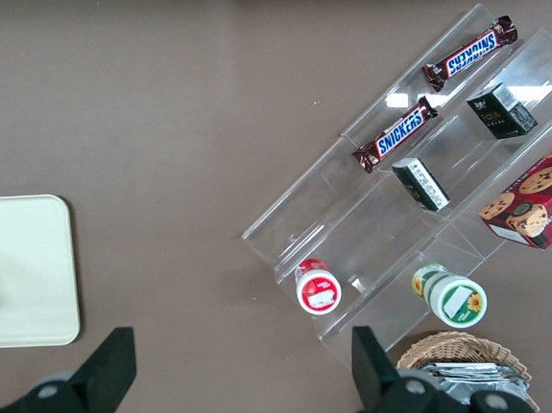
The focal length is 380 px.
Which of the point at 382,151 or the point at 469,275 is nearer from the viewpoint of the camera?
the point at 382,151

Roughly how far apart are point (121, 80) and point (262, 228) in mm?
324

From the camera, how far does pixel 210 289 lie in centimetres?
63.4

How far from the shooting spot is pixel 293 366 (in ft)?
2.135

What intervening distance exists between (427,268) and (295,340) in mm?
282

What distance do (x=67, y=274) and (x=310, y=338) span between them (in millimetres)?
417

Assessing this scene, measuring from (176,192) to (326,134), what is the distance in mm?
261

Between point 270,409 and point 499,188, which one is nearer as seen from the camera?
point 499,188

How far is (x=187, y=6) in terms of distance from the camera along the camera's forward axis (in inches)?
22.91

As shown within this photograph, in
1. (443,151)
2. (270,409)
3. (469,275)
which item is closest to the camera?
(469,275)

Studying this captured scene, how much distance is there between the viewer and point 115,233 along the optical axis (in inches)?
24.51

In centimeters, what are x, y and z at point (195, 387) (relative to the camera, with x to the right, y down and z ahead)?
(-13.7, 30.9, 65.4)

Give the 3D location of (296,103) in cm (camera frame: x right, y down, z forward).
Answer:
(3.2, -16.4, 60.4)

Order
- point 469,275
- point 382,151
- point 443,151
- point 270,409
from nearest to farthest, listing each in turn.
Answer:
1. point 382,151
2. point 469,275
3. point 443,151
4. point 270,409

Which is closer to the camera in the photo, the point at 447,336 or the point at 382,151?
the point at 382,151

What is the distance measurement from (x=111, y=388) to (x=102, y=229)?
21.70 inches

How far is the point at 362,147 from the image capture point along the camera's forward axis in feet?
1.913

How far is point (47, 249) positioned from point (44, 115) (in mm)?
217

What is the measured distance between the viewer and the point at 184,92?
23.55 inches

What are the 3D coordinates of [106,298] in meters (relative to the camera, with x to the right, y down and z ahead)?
(-0.283, 0.154, 0.636)

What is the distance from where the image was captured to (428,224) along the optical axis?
1.993 feet

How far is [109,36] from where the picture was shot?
1.925 ft

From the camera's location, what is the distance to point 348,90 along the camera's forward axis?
0.603 m
